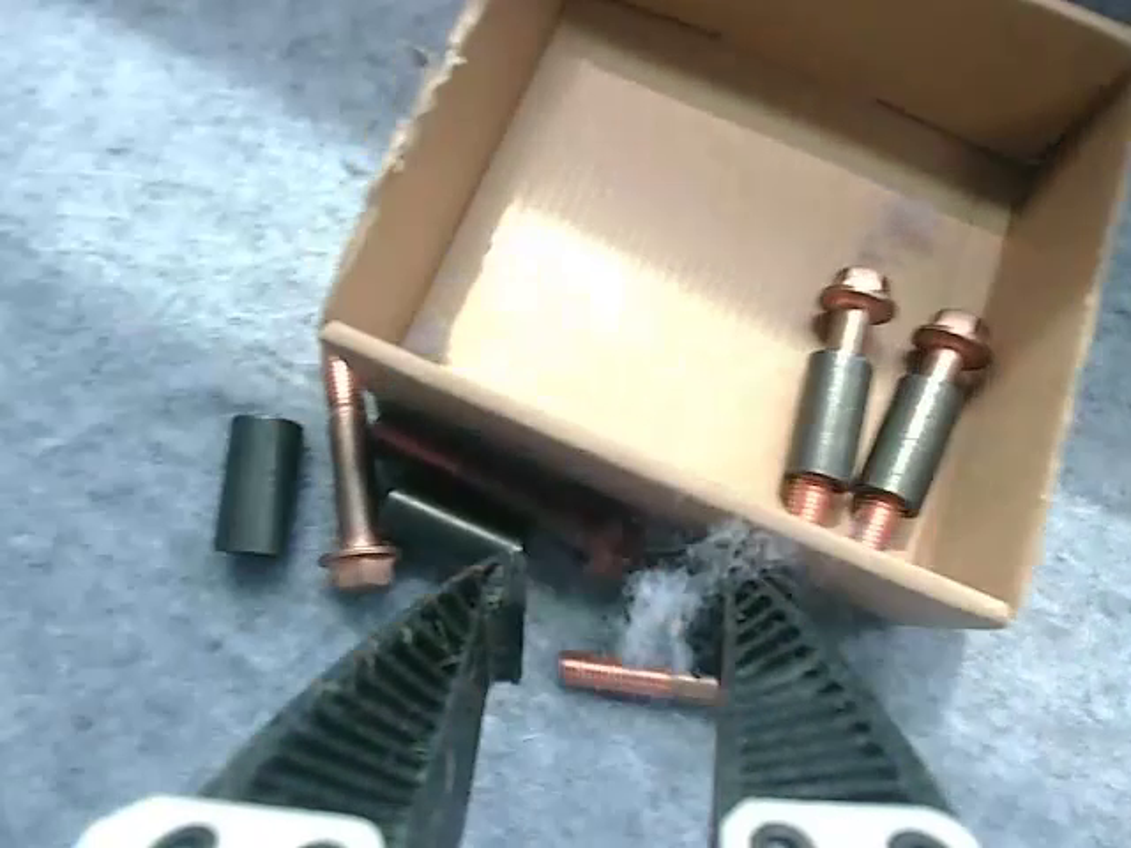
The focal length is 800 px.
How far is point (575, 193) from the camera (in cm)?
23.2
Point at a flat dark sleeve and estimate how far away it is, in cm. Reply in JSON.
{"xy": [444, 527], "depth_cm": 19.4}
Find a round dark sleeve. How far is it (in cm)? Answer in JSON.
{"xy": [258, 483], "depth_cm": 19.3}
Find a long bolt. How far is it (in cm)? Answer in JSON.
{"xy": [349, 479], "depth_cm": 20.0}
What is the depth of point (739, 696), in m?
0.092
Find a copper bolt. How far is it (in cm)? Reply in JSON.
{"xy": [637, 675], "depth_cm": 19.5}
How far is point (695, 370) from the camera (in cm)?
22.1
